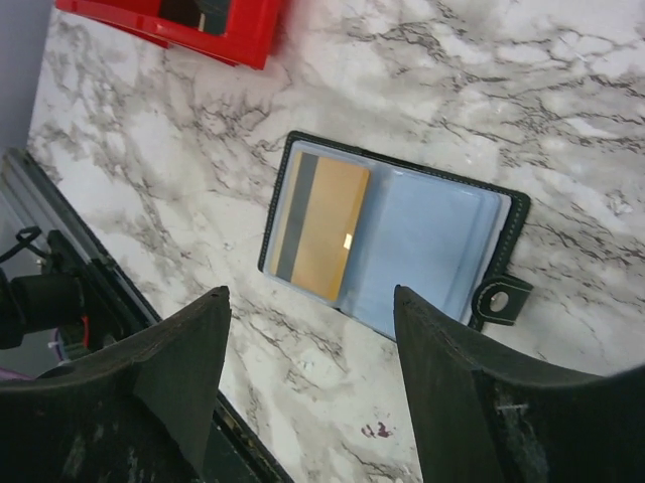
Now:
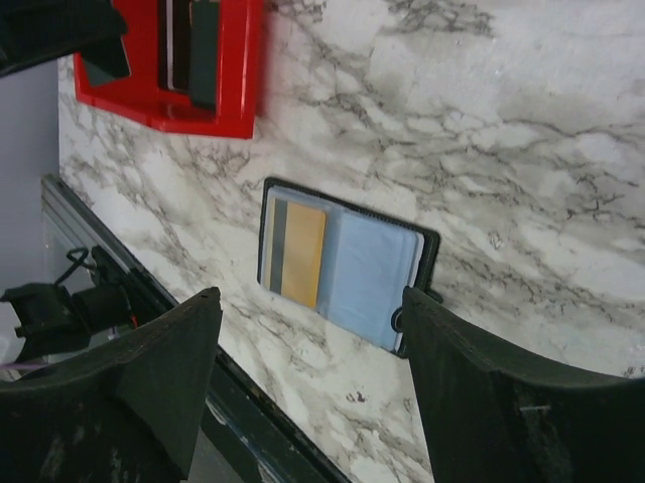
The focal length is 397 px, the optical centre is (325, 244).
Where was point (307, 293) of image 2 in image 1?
[328, 281]
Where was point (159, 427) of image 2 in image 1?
on the gripper
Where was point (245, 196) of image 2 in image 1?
[257, 160]
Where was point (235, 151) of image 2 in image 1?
[252, 104]
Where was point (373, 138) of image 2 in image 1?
[445, 76]
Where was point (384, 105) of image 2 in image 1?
[466, 32]
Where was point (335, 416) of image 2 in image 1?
[341, 456]
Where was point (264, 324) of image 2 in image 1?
[257, 327]
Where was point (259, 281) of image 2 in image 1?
[261, 267]
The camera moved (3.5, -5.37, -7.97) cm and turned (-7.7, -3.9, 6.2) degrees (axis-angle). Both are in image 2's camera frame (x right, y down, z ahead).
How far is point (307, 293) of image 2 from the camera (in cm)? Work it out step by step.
In image 1: (328, 281)
Lens distortion: small
With the camera's turn undone = (328, 281) rotated by (7.7, 3.9, -6.2) degrees = (356, 226)
Parallax in y = 226 - 293 = -67 px
Pixels from centre = 226 - 244 = -18 px
Depth = (focal length × move down - pixels from centre × move ahead) / parallax = (397 × (-5.37) - (-18) × (-7.97)) / (-67) = (-2131.89 - 143.46) / (-67) = -2275.35 / (-67) = 34.0 cm
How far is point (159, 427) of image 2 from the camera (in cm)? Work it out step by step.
In image 1: it moves with the camera, so can't triangulate
Estimated depth ≈ 9.3 cm
